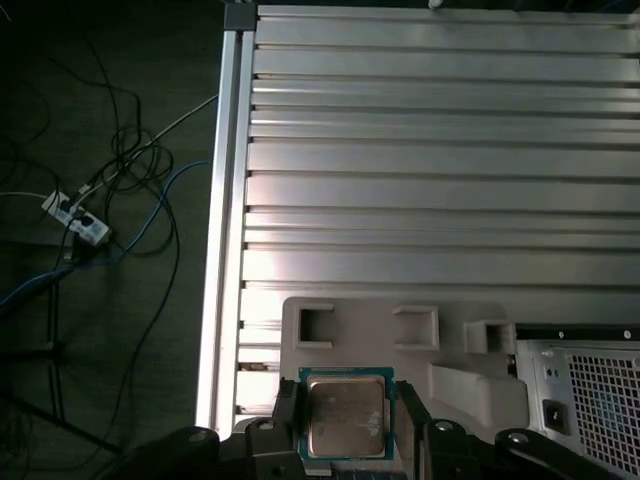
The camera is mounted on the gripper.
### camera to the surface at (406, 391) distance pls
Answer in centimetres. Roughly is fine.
14 cm.

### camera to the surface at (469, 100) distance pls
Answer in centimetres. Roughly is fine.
45 cm.

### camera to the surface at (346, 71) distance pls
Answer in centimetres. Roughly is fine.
45 cm.

